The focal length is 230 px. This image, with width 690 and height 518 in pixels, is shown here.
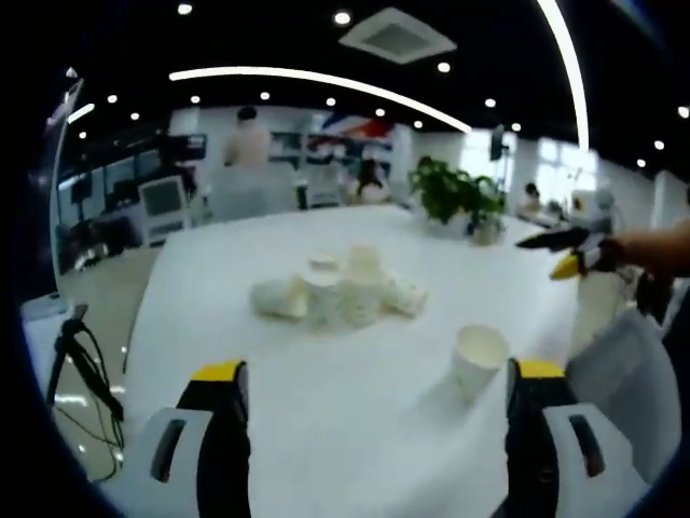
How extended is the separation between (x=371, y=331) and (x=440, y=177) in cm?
67.4

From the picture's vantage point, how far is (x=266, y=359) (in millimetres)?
276

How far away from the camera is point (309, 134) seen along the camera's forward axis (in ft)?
15.175

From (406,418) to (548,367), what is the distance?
19.1 centimetres

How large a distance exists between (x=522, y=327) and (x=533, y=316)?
0.069m

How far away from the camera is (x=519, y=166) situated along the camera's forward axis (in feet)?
13.679

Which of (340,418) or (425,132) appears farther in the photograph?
(425,132)

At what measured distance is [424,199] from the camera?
0.909 m

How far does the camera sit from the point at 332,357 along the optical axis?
0.975ft

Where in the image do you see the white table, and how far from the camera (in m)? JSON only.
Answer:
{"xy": [270, 410], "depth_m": 0.205}

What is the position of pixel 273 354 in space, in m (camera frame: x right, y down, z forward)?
(-0.133, 0.125, 0.287)

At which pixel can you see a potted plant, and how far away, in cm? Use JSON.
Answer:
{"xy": [458, 194], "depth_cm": 78.3}

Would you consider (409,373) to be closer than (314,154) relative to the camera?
Yes

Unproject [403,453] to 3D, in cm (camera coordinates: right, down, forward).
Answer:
(3.6, 19.0, 17.3)

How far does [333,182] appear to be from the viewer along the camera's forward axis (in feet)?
10.352

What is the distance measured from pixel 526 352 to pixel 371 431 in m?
0.290

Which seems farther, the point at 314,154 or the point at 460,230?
the point at 314,154

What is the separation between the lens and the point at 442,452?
6.71 inches

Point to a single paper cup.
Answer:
[479,359]

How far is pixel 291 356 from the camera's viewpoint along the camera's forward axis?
289mm
